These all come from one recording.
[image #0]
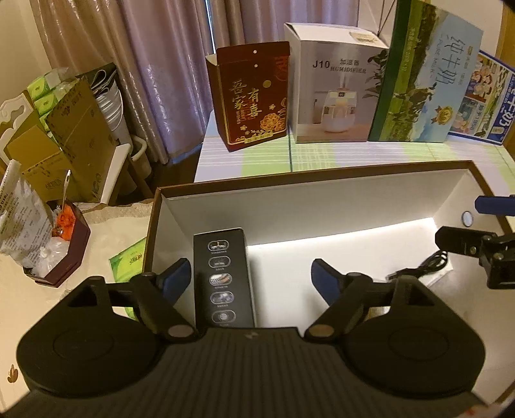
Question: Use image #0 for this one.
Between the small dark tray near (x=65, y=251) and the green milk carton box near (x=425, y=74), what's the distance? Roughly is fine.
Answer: About 94cm

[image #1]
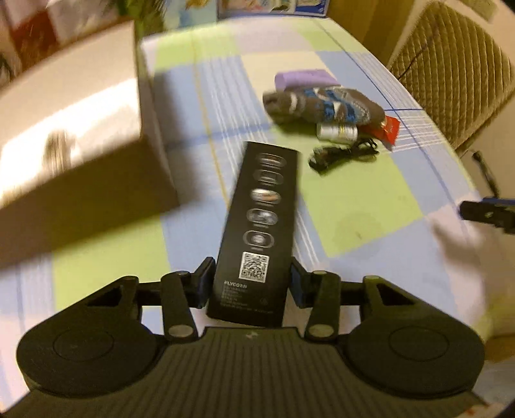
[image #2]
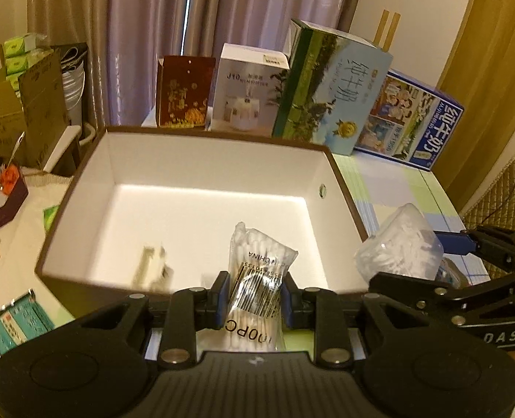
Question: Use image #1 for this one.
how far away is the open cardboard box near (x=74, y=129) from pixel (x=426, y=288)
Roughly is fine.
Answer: About 51cm

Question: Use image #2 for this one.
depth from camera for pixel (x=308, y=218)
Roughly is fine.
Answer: About 45cm

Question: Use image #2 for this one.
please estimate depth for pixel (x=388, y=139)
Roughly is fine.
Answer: About 63cm

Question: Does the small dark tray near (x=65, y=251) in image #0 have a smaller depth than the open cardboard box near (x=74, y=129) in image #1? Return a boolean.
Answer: False

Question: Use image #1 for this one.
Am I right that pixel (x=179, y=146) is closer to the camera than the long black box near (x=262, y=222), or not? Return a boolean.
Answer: False

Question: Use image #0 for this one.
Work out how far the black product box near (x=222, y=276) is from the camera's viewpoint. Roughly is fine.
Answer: About 18cm

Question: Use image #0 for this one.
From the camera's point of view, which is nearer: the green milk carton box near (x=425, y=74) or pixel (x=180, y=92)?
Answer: The green milk carton box near (x=425, y=74)

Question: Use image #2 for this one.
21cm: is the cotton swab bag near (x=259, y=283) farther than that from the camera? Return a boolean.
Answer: False

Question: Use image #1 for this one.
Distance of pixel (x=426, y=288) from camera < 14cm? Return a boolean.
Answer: False

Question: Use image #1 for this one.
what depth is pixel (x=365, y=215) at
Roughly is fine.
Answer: About 25cm

